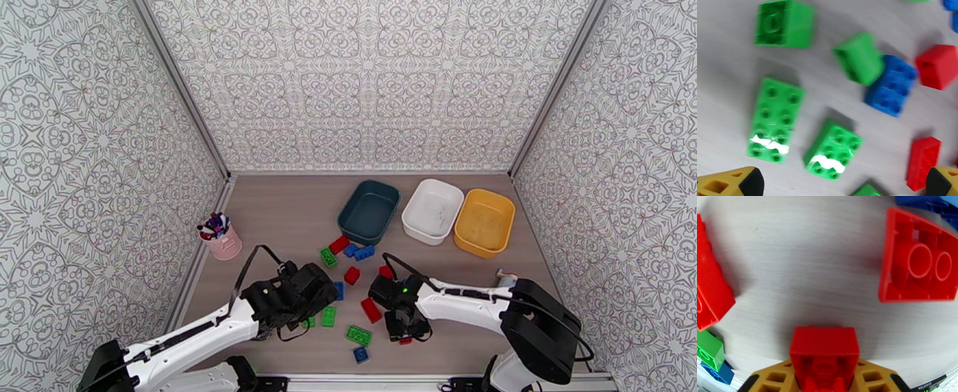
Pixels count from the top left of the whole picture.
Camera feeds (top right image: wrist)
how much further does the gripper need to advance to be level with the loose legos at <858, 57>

about 7.8 centimeters

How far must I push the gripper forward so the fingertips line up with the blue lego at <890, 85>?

about 9.3 centimeters

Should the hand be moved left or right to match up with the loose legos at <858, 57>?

right

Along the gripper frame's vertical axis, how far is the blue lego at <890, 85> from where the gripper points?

up 0.9 centimeters

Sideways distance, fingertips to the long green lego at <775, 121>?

left 4.8 centimeters

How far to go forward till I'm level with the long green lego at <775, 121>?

about 5.4 centimeters

